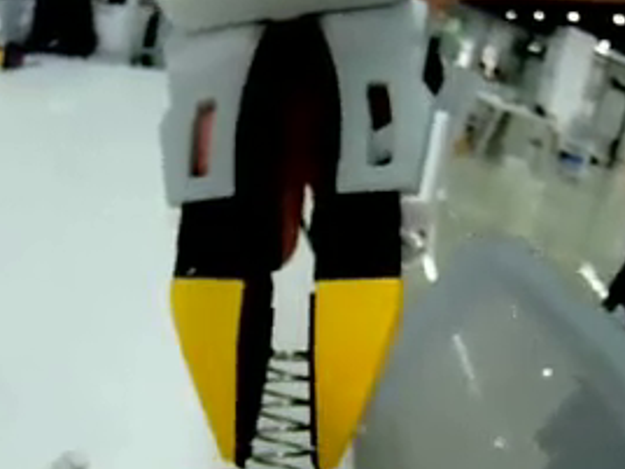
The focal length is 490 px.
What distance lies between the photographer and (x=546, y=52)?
5.34 meters

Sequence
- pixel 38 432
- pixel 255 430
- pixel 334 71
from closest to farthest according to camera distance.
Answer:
pixel 255 430
pixel 334 71
pixel 38 432

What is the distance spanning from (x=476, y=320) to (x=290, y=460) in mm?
231

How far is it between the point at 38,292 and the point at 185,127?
0.31 m

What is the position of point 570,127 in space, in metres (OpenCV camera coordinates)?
(3.085, -1.269, 5.237)

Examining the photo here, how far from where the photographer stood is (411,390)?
329 millimetres

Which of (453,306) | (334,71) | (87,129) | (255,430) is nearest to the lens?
(255,430)

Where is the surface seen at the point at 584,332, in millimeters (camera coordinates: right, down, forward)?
(152, 53, 241)

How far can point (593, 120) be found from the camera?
517.4 centimetres

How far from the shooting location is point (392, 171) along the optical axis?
121mm

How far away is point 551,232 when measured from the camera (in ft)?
11.61

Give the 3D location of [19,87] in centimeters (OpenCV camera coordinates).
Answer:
(-69.5, -36.2, 100.5)

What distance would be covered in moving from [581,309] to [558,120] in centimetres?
588.6

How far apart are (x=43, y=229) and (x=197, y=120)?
15.77 inches

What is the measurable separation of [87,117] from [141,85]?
44.6cm

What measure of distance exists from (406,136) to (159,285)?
1.139 ft

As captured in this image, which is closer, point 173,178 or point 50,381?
point 173,178

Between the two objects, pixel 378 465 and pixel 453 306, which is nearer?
pixel 378 465

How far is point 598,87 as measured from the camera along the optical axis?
16.672 feet

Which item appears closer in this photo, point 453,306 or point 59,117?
point 453,306

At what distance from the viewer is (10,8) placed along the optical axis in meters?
1.87

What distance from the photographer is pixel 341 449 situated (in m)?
0.11

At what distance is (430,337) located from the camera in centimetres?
34.2
